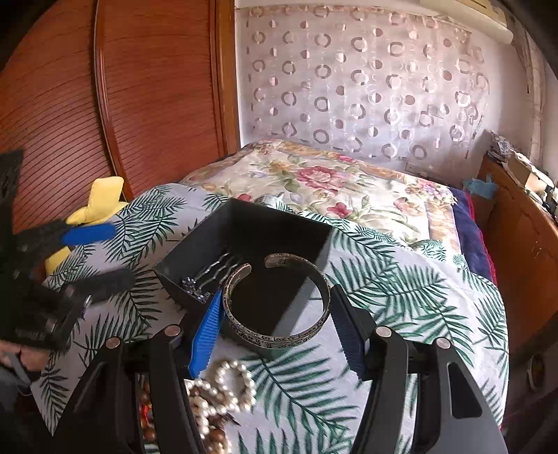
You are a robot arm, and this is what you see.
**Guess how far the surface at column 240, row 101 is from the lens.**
193.7 cm, roughly.

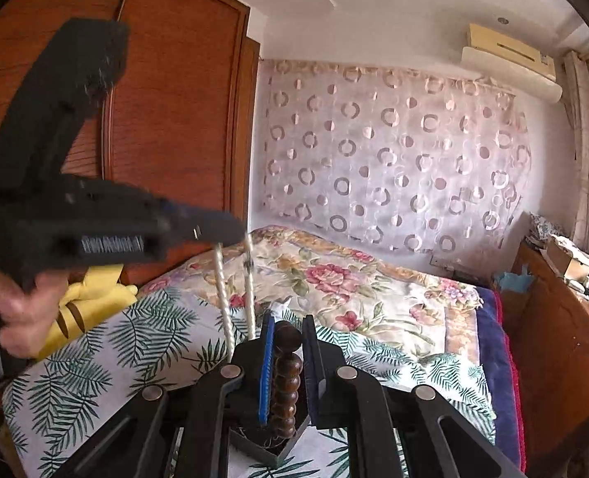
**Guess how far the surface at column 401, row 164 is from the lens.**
178.0 cm, roughly.

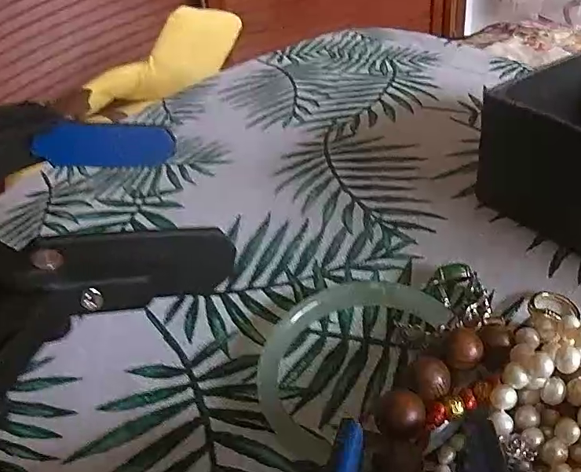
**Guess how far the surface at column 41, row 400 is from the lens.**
17.2 cm, roughly.

